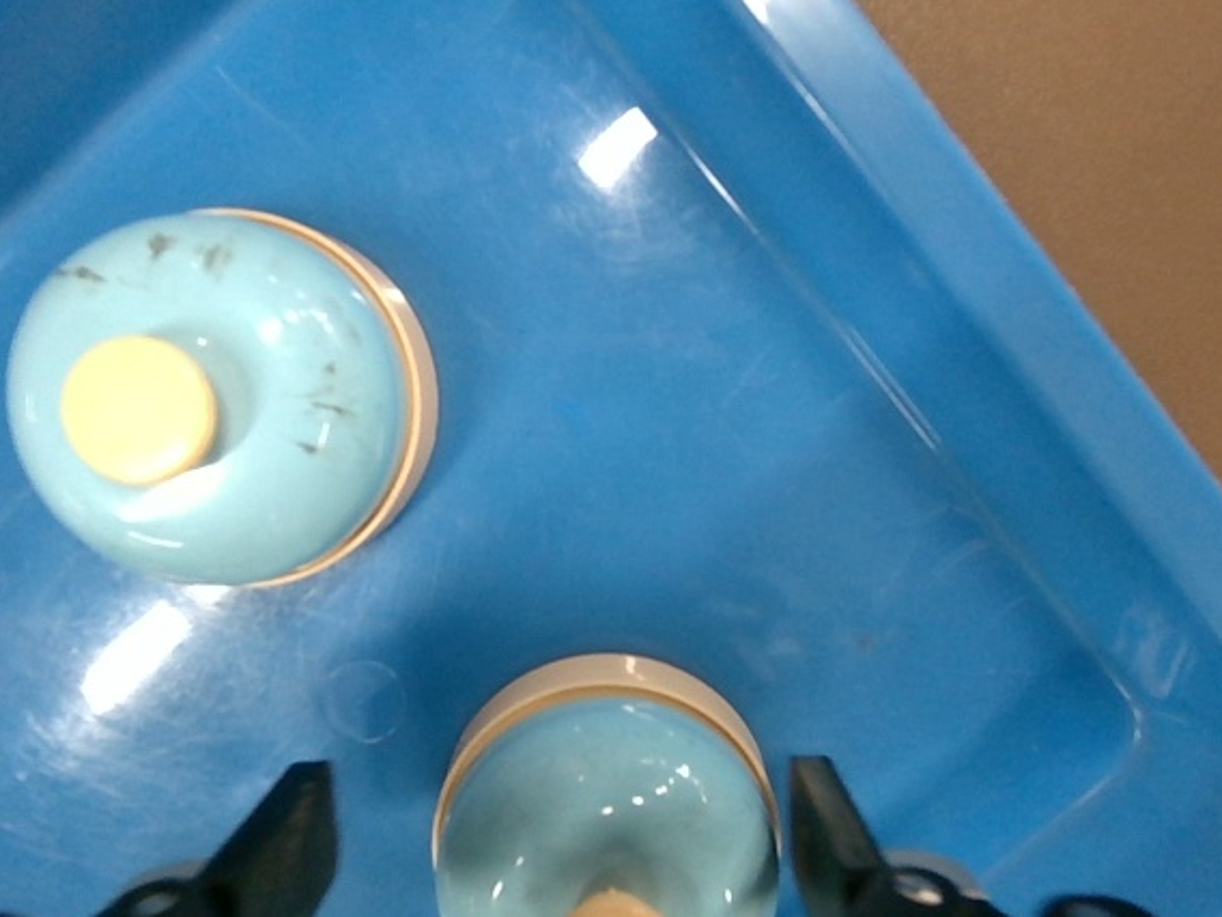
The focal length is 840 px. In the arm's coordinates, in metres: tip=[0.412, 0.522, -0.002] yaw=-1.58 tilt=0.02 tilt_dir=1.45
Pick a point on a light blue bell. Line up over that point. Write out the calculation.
Light blue bell: at (607, 814)
Where the gripper would land: (561, 778)
Error right in the picture: about 0.010 m
Error up in the picture: about 0.011 m, ignoring height (the point only appears below the landing spot because of the viewpoint)
Picture right, in the arm's axes = (cos(yaw), sin(yaw)) = (cos(-1.58), sin(-1.58)) = (-0.009, -1.000)
Picture up, in the arm's axes = (-sin(yaw), cos(yaw)) = (1.000, -0.009)
Move = error right * picture right + error up * picture up = 0.010 * (-0.009, -1.000) + 0.011 * (1.000, -0.009) = (0.011, -0.010) m
Target = tip + move = (0.412, 0.522) + (0.011, -0.010) = (0.423, 0.512) m
Length of the move = sqrt(0.011^2 + (-0.010)^2) = 0.015 m
Lined up already (within 0.02 m)? 0.015 < 0.02, so yes
